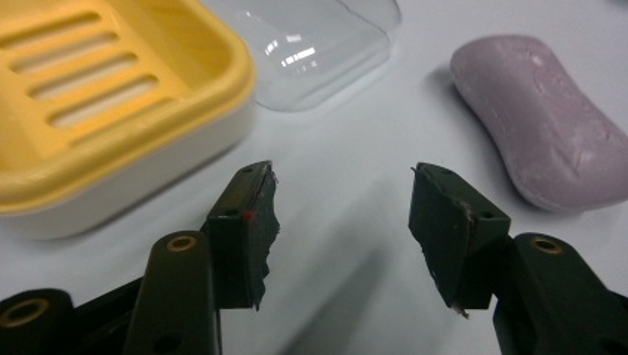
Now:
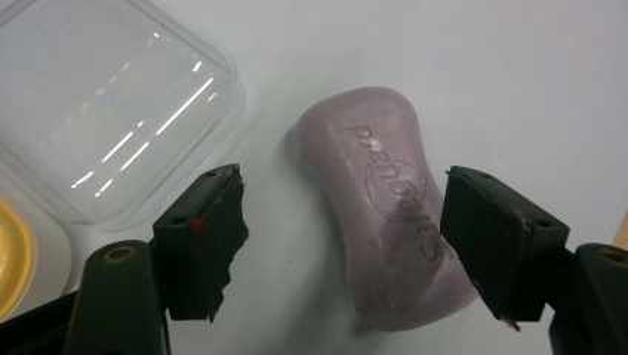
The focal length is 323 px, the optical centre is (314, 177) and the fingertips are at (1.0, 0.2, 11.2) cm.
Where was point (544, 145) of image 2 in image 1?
out of view
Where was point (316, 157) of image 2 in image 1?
[482, 68]
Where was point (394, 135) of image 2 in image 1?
[550, 58]
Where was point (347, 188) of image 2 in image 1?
[517, 87]
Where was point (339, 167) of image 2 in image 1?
[508, 73]
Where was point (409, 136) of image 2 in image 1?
[560, 63]
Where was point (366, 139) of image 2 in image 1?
[528, 57]
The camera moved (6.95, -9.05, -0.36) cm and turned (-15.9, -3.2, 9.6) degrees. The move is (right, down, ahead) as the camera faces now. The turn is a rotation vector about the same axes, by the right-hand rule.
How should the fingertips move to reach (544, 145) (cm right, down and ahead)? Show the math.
Same point in image 1: out of view, so can't triangulate
Depth by eye ~ 15.1 cm
Right of the camera = (x - centre x) * depth / focal length = (544 - 314) * 15.1 / 323 = 10.8 cm
Down from the camera = (y - centre y) * depth / focal length = (145 - 177) * 15.1 / 323 = -1.5 cm
From the fingertips = (right, down, depth) - fingertips = (10.8, -1.5, 15.1) - (1.0, 0.2, 11.2) = (9.8, -1.7, 3.9) cm
Between the fingers? no
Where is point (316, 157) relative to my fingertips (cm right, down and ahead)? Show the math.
Same point in image 1: (482, 68)
Lens distortion: small
With the camera's turn undone = (482, 68) rotated by (15.9, 3.2, -9.6) degrees = (503, -87)
Disparity in y = -87 - 157 = -244 px
Pixels from centre = -87 - 177 = -264 px
Depth = (focal length * move down - pixels from centre * move ahead) / disparity = (323 * (-9.05) - (-264) * (-0.36)) / (-244) = (-2923.15 - 95.04) / (-244) = -3018.19 / (-244) = 12.4 cm
Right of the camera = (x - centre x) * depth / focal length = (316 - 314) * 12.4 / 323 = 0.1 cm
Down from the camera = (y - centre y) * depth / focal length = (157 - 177) * 12.4 / 323 = -0.8 cm
From the fingertips = (right, down, depth) - fingertips = (0.1, -0.8, 12.4) - (1.0, 0.2, 11.2) = (-0.9, -1.0, 1.2) cm
Between the fingers? maybe
